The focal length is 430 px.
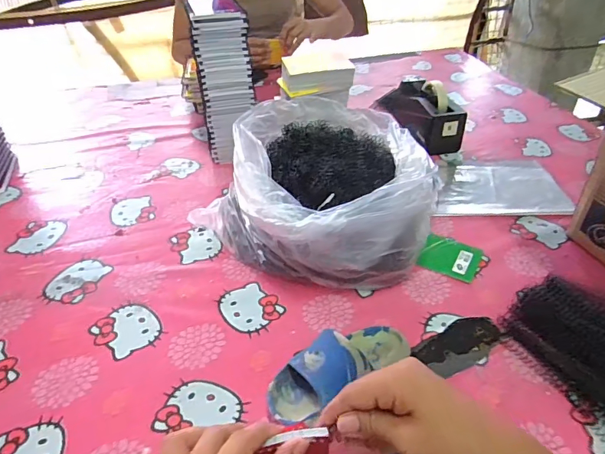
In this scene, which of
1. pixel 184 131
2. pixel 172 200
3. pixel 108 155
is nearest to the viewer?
pixel 172 200

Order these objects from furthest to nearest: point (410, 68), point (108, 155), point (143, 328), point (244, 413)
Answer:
point (410, 68) > point (108, 155) > point (143, 328) > point (244, 413)

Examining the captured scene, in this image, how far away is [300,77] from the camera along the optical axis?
0.858 m

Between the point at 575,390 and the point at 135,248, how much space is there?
0.618m

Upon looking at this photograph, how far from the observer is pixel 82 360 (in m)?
0.547

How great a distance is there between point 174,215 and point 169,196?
0.056 m

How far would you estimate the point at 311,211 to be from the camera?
53.7 cm

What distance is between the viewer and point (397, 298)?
0.599 meters

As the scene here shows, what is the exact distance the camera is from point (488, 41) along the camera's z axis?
2327mm

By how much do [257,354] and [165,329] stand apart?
0.127 metres

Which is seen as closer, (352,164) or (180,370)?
(180,370)

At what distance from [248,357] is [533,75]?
7.005ft

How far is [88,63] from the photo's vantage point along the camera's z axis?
159.3cm

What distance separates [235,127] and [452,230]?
15.19 inches

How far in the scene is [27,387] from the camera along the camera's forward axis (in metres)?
0.522

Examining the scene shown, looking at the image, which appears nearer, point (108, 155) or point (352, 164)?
point (352, 164)

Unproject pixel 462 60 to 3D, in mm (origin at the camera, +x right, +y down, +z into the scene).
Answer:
(514, -537, 1329)

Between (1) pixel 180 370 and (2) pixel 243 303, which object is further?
(2) pixel 243 303

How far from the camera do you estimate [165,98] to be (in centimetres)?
111.1

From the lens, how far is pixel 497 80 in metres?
1.216

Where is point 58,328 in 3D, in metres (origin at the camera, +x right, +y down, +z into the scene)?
(-0.310, 0.128, 0.582)

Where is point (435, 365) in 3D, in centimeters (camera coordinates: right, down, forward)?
(15.5, 15.8, 50.7)

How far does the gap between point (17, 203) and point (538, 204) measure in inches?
36.11
